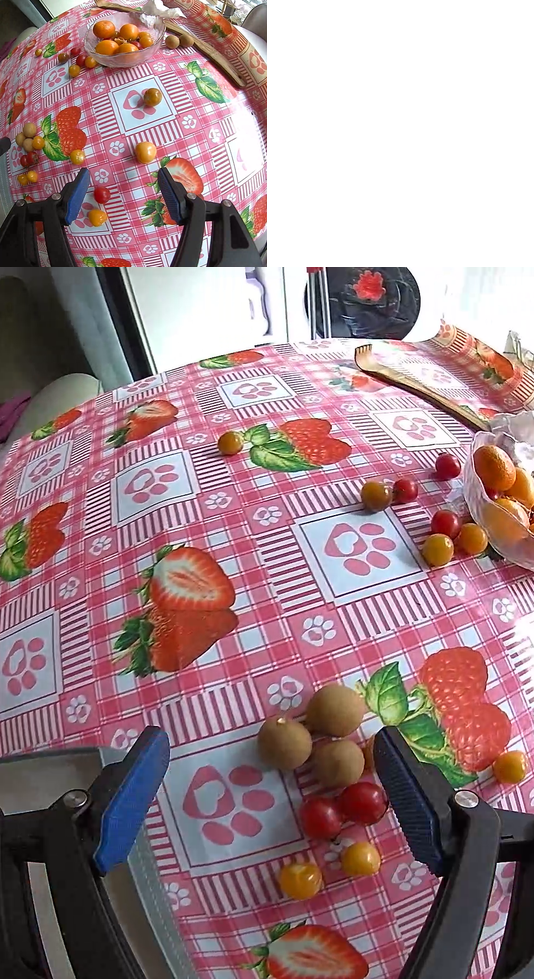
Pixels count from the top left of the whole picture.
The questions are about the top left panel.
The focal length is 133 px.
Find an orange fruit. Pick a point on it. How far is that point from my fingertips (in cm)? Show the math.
Where the fingertips would meet: at (124, 173), depth ≈ 12.9 cm
Orange fruit: at (145, 151), depth ≈ 13.9 cm
Forward = object depth - fingertip depth = 13.9 - 12.9 = 1.0 cm
Right of the fingertips ≈ 2.3 cm
Down from the fingertips ≈ -2.0 cm
Straight-line distance = √(forward² + right² + down²) = √(1.0² + 2.3² + (-2.0)²) = 3.2 cm
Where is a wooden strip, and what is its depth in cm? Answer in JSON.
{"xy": [219, 56], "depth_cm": 15.0}
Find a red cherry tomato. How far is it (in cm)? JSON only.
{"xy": [102, 194], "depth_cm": 14.1}
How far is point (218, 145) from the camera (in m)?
0.140
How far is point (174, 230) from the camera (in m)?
0.130
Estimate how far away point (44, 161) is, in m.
0.184
